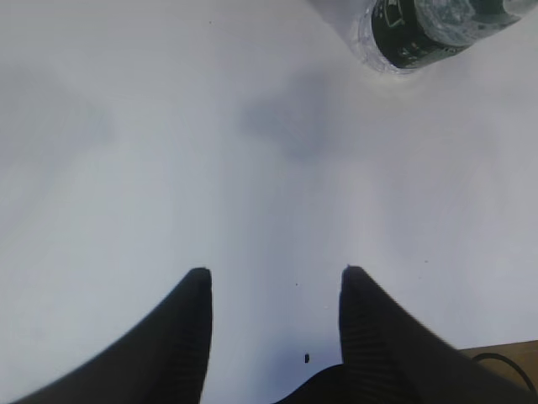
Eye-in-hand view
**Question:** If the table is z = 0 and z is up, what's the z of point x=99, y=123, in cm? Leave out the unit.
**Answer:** 0.0

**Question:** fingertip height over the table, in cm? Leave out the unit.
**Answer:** 17.1

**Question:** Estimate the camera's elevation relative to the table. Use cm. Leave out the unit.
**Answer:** 28.7

